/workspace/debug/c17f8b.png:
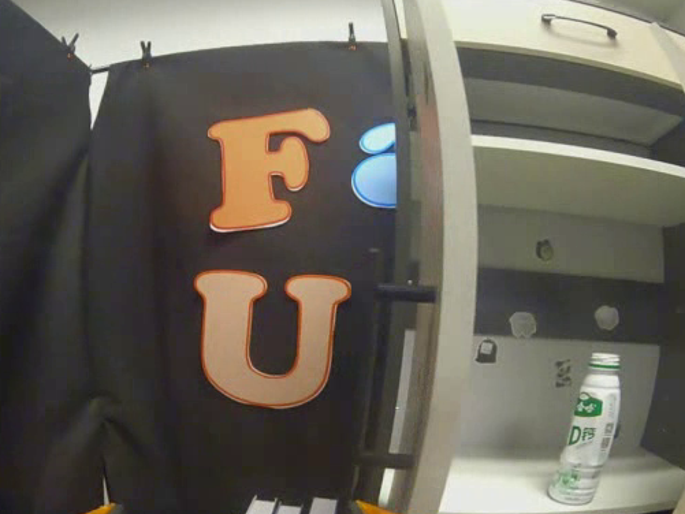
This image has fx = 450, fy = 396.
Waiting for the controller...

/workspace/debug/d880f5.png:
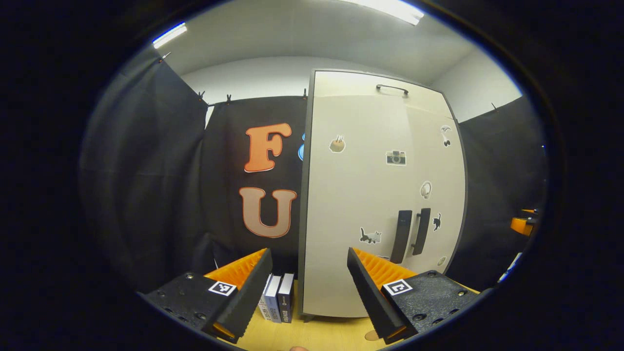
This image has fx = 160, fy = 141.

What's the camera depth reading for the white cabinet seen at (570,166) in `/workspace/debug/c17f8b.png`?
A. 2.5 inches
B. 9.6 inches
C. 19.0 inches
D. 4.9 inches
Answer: C.
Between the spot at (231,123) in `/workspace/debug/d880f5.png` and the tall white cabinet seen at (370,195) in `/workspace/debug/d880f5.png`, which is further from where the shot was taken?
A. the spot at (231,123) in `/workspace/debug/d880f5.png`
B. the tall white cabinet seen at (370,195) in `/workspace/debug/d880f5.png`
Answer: A.
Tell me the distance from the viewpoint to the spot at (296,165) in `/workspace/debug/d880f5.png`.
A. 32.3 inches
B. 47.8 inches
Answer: A.
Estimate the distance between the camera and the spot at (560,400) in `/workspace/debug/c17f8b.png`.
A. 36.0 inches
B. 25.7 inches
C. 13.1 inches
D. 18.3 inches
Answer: B.
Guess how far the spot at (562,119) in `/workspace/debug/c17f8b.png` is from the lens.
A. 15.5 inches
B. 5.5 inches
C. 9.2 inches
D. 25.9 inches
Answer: D.
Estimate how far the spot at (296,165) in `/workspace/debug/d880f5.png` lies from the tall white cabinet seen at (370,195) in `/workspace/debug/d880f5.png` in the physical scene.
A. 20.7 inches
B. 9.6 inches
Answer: A.
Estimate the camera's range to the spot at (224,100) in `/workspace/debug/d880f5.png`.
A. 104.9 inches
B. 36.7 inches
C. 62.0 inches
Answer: B.
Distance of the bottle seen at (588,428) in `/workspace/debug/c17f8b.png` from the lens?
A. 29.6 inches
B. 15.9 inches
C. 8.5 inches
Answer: B.
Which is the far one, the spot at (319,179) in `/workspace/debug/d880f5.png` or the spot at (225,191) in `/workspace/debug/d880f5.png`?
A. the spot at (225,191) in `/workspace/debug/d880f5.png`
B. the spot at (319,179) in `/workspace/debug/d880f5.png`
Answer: A.
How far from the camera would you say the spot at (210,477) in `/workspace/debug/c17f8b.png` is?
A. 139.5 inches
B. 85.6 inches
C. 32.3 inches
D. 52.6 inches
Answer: C.
